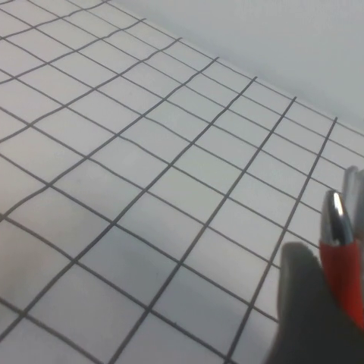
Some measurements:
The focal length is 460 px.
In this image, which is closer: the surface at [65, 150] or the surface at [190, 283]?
The surface at [190, 283]

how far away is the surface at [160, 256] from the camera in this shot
Around 10.9in

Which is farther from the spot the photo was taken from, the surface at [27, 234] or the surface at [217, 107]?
The surface at [217, 107]

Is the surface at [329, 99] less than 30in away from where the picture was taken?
Yes

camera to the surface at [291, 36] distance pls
Around 18.8in

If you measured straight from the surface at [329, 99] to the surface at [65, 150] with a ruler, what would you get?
Around 11.7in

